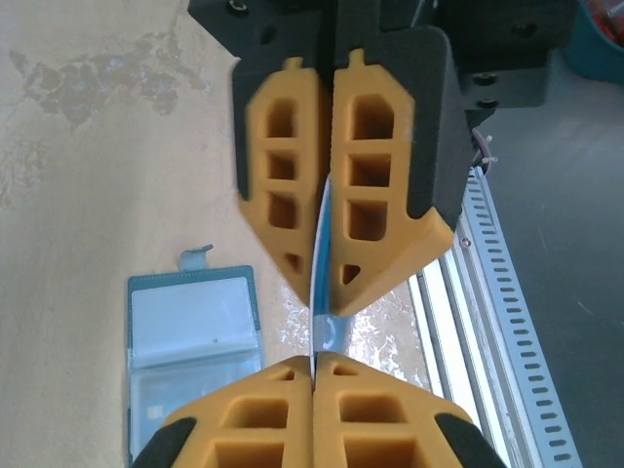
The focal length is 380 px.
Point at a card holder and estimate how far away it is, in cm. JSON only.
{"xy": [190, 336], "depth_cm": 30.5}
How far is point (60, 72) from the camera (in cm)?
39.6
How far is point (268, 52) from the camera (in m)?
0.101
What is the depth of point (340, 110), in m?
0.090
